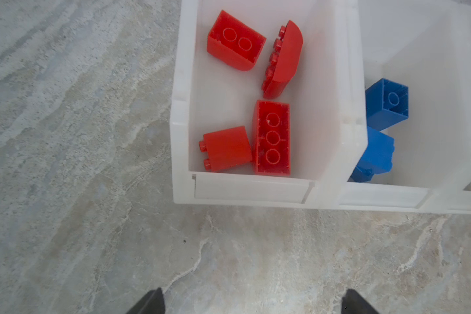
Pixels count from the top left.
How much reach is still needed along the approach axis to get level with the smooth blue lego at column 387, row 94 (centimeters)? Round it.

roughly 16 cm

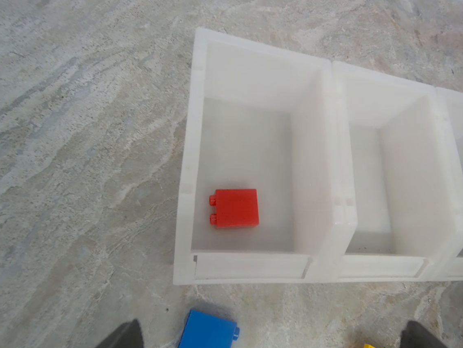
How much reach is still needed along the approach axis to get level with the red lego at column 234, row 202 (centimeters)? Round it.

roughly 15 cm

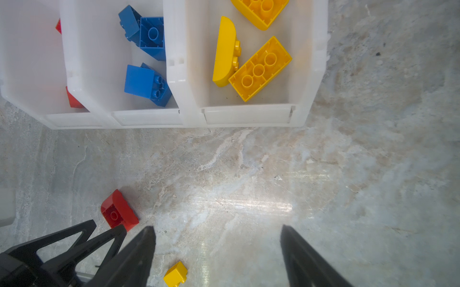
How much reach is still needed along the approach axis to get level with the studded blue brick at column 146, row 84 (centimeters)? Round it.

roughly 14 cm

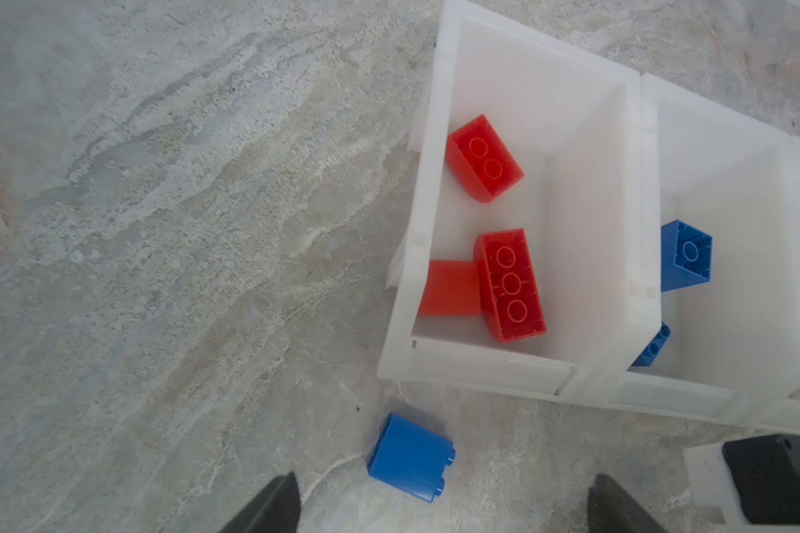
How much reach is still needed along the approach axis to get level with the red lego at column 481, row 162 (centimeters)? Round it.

roughly 18 cm

